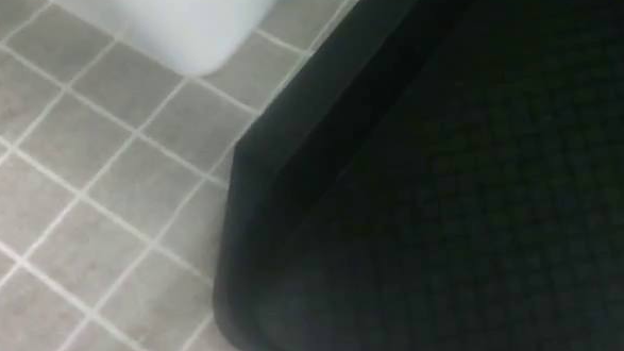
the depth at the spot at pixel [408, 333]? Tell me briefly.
About 41.0 centimetres from the camera.

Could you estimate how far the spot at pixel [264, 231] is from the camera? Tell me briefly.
43.7 centimetres from the camera.

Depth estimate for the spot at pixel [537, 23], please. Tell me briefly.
The spot at pixel [537, 23] sits about 45.9 centimetres away.

